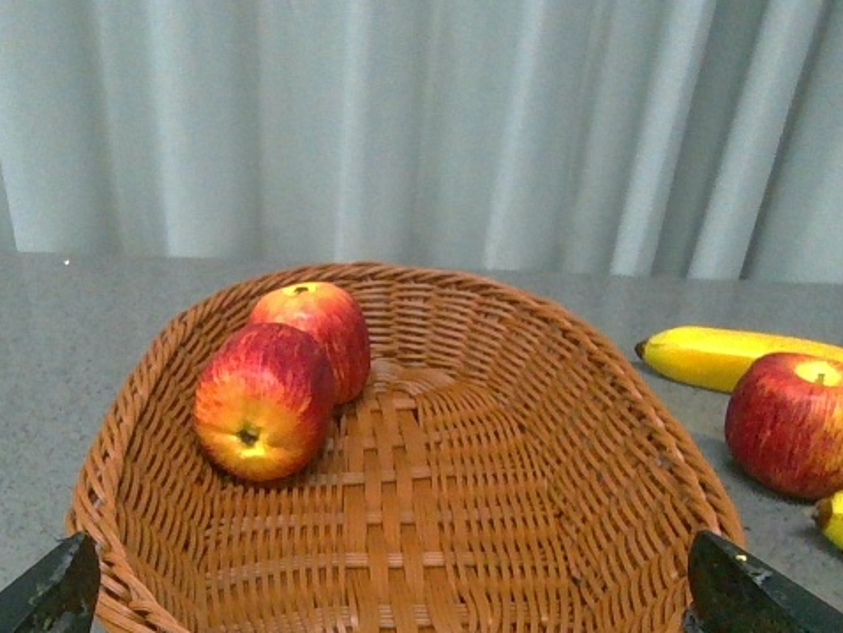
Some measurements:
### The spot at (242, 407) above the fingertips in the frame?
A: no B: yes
B

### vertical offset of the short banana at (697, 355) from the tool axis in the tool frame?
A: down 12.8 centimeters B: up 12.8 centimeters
A

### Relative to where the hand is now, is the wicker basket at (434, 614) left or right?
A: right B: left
A

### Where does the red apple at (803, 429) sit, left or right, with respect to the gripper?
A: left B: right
B

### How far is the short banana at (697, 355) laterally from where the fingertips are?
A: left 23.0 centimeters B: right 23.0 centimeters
B

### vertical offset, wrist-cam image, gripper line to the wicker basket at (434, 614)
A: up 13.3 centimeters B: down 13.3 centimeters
B

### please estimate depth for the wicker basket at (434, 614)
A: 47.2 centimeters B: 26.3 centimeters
B

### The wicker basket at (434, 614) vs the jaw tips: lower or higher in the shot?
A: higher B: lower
B

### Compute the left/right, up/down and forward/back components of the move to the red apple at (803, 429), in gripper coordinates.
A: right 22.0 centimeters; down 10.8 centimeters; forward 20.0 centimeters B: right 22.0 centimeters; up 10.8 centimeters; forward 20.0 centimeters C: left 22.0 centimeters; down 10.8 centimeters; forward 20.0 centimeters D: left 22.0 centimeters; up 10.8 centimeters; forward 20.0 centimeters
A

